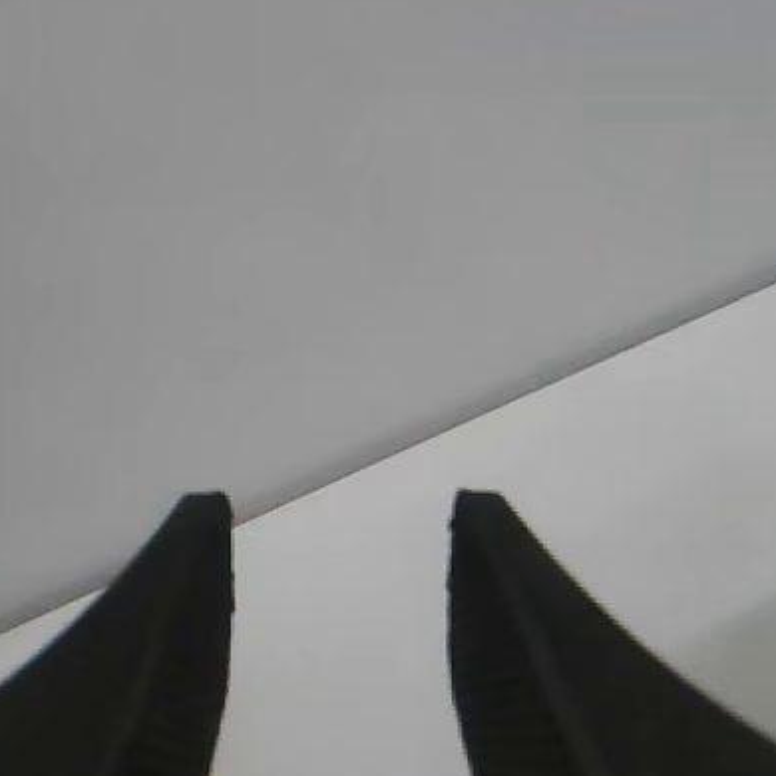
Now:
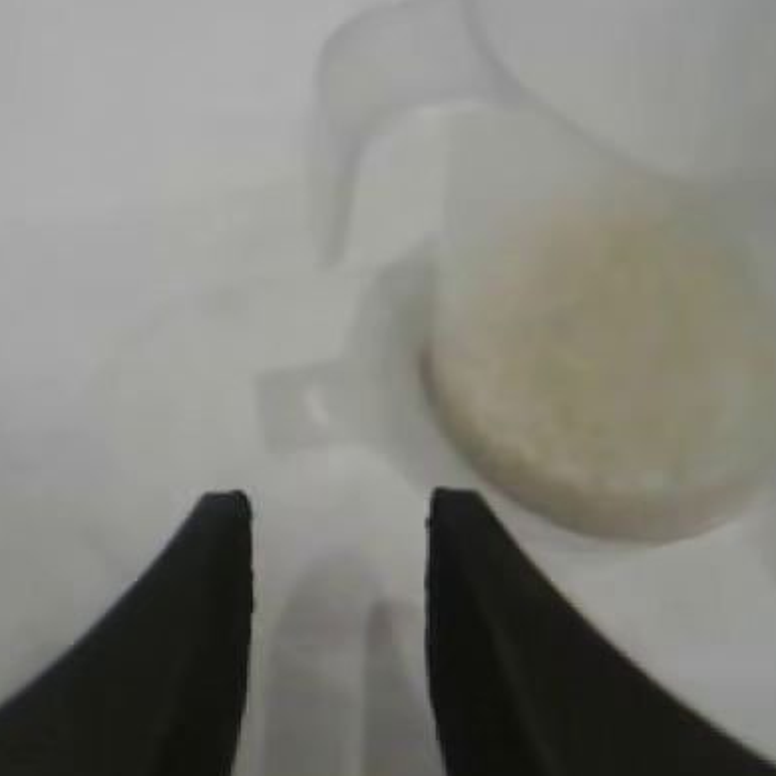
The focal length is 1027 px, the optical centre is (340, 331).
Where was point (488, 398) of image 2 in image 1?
out of view
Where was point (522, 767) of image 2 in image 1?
on the gripper
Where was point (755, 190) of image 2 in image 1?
out of view
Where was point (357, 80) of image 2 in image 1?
out of view
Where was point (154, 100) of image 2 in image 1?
out of view
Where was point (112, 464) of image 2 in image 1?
out of view
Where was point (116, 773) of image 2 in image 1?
on the gripper
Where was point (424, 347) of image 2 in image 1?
out of view
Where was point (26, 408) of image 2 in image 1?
out of view
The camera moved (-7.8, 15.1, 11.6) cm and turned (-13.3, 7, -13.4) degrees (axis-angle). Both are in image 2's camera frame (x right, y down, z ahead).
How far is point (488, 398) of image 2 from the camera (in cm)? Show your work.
Match in image 1: out of view, so can't triangulate
Depth ≈ 16.5 cm
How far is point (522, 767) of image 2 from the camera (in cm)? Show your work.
Match in image 1: it moves with the camera, so can't triangulate
Depth ≈ 7.4 cm
